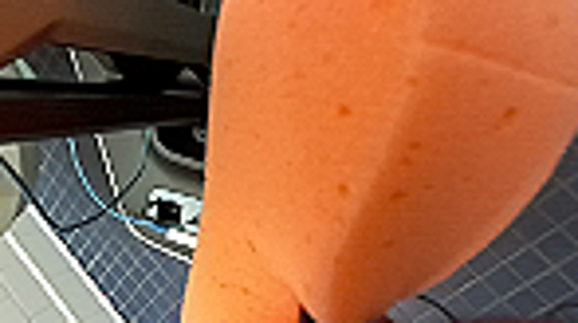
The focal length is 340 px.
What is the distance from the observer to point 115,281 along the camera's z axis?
98.7 cm

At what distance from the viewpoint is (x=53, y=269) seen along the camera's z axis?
3.192ft

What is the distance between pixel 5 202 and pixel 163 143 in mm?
267

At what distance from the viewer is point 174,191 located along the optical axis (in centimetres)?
47.1

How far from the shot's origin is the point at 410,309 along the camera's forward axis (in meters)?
0.763

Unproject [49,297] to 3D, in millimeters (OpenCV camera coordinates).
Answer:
(-670, 380, 918)

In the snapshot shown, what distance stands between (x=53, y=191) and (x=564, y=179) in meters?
1.240

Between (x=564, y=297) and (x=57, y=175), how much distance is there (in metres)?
1.243

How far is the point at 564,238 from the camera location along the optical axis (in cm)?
60.3

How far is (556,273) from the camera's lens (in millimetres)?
621

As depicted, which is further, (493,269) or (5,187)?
(493,269)

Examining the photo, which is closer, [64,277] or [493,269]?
[493,269]

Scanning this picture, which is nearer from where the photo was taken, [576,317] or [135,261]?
[576,317]

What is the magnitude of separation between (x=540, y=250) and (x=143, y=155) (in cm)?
68.3

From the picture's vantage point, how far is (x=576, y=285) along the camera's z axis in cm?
61.8

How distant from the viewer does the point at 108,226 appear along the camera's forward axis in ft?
3.135

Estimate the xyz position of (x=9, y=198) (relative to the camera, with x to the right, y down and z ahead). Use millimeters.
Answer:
(-412, 55, 481)
